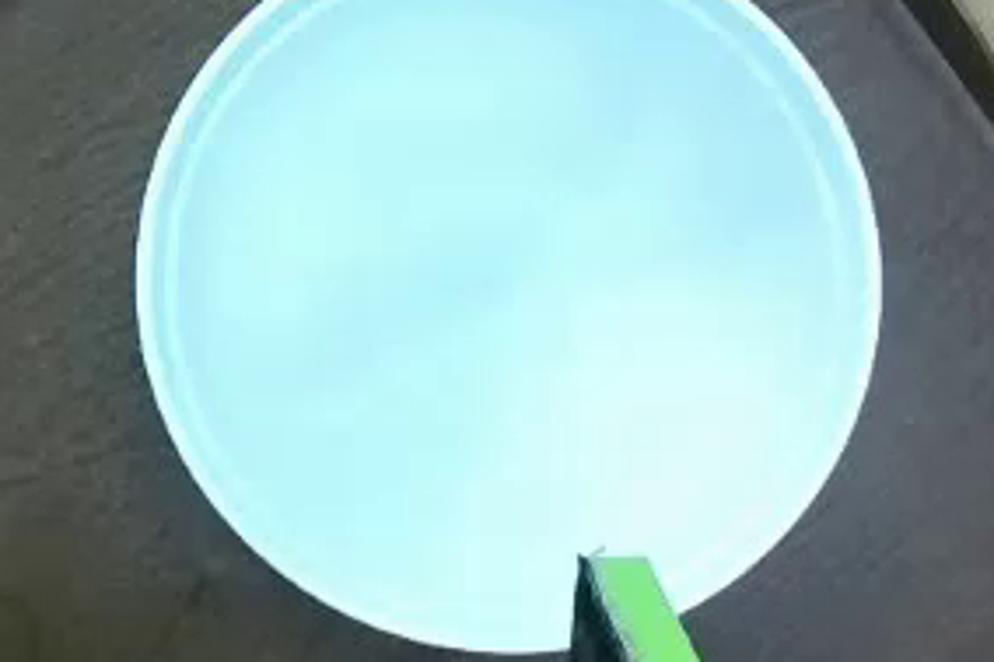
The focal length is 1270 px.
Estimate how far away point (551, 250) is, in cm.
18.9
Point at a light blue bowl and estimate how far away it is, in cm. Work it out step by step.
Location: (512, 267)
Edge pixels: (138, 281), (876, 281)
Span in the image = 876 - 138 = 738 px
Real span: about 11.3 cm
Distance = focal length * real span / span in the image = 1270 * 11.3 / 738 = 19.4 cm
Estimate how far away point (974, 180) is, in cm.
23.8
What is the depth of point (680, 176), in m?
0.189
